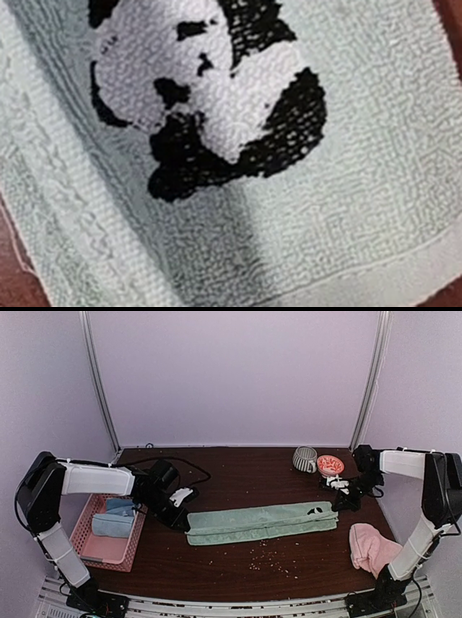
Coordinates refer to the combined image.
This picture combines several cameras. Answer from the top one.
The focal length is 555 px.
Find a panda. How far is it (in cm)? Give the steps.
Location: (204, 80)
Opposite edges: (96, 110), (295, 49)
Size in the image = sqrt((295 - 96)^2 + (110 - 49)^2) = 208 px
Real size ≈ 5.2 cm
Depth = focal length * real size / size in the image = 555 * 5.2 / 208 = 13.9 cm
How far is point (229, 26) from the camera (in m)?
0.137
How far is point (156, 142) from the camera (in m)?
0.136
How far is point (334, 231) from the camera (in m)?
0.137
